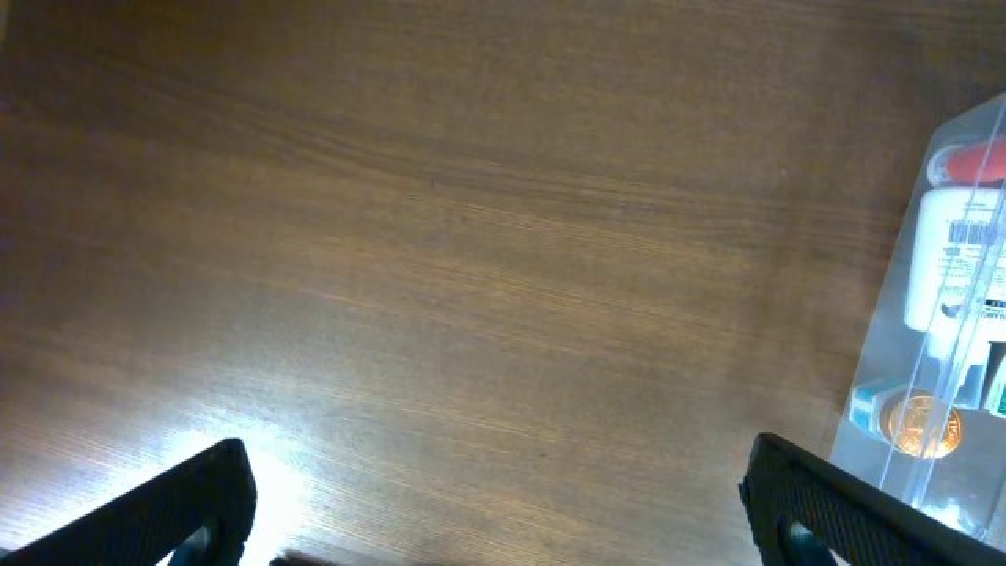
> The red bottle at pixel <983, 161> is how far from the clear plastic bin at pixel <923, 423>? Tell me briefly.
Straight line: 16.0 centimeters.
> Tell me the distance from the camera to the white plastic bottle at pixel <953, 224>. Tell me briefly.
Somewhere near 31.9 centimeters.
